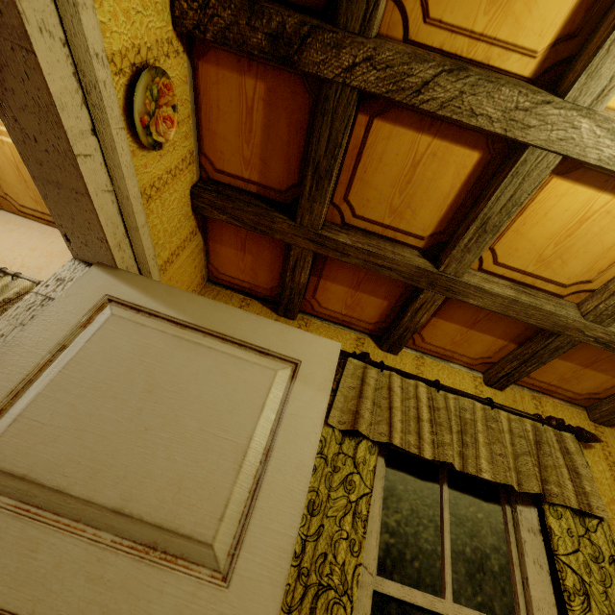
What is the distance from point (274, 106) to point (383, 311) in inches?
57.3

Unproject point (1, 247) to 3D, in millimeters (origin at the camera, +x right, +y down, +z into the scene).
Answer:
(-2298, -451, 2309)

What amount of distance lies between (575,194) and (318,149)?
46.5 inches

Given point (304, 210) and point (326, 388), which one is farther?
point (304, 210)

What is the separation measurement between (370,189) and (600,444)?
2527 millimetres

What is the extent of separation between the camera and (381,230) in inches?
69.9

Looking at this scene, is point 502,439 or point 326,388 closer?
point 326,388

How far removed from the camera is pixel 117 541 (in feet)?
2.64

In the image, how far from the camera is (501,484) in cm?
201

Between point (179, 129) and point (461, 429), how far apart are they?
7.64ft

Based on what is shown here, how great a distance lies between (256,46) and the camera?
3.92ft

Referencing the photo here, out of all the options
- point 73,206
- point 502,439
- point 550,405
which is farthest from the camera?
point 550,405

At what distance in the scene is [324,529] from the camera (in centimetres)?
153

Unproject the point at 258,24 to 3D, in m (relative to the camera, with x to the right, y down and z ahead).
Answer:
(-0.18, -1.05, 1.15)

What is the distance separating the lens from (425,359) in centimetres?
243

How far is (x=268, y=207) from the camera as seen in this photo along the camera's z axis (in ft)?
5.89

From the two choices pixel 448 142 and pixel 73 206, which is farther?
pixel 448 142

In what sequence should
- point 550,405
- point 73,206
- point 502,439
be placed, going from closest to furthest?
1. point 73,206
2. point 502,439
3. point 550,405

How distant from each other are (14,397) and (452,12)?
1945 millimetres

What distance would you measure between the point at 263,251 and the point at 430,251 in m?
1.07

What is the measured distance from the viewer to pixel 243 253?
7.18 feet

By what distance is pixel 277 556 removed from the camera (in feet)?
2.74

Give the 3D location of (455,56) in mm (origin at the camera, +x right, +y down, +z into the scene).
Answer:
(561, -949, 1161)
